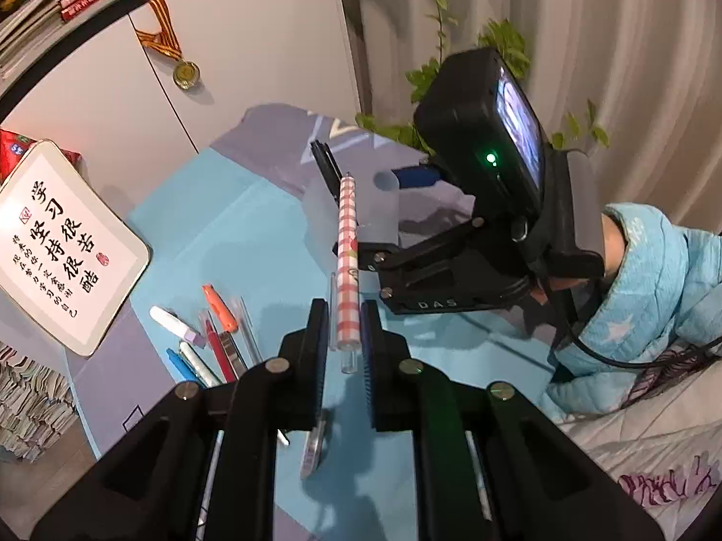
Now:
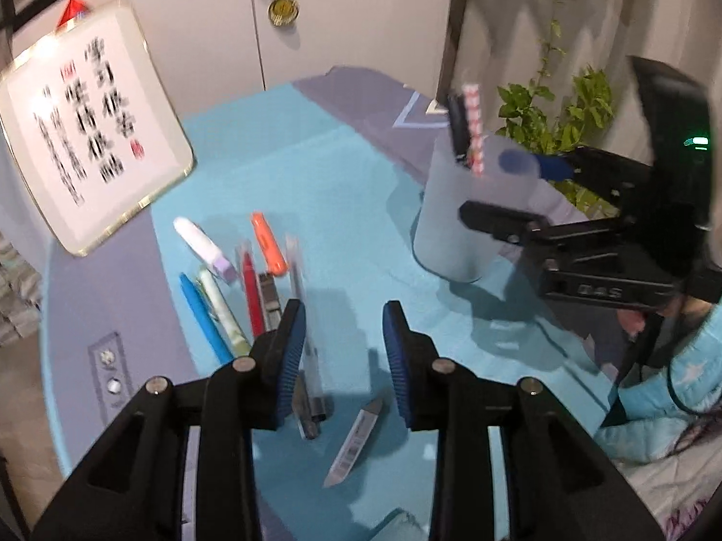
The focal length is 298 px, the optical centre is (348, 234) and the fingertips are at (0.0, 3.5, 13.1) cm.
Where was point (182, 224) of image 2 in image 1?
[156, 311]
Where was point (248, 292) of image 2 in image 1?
[216, 351]
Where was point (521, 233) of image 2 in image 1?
[374, 263]
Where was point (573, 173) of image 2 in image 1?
[440, 176]
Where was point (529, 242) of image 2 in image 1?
[380, 271]
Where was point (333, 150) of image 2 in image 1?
[255, 205]
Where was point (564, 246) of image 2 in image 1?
[410, 269]
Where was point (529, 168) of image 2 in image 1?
[395, 185]
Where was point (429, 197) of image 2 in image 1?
[328, 233]
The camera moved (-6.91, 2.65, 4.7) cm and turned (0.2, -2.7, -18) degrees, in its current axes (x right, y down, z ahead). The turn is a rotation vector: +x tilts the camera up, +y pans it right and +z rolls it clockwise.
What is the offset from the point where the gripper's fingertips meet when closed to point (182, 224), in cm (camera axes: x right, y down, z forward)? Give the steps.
Same point in image 1: (156, 311)
Lens distortion: too large to triangulate
Depth: about 22.4 cm
Right of the camera: about -14.0 cm
Down from the camera: about -0.9 cm
Offset = (right, down, depth) - fingertips = (-14.0, -0.9, 22.4) - (0.0, 3.5, 13.1) = (-14.0, -4.4, 9.3) cm
If I closed now, would that point be between the fingertips? no
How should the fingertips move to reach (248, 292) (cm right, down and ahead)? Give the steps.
Same point in image 1: (216, 351)
Lens distortion: too large to triangulate
Depth: about 20.5 cm
Right of the camera: about -7.2 cm
Down from the camera: about 4.2 cm
Offset = (right, down, depth) - fingertips = (-7.2, 4.2, 20.5) - (0.0, 3.5, 13.1) = (-7.2, 0.7, 7.4) cm
If I closed now, would that point be between the fingertips? no
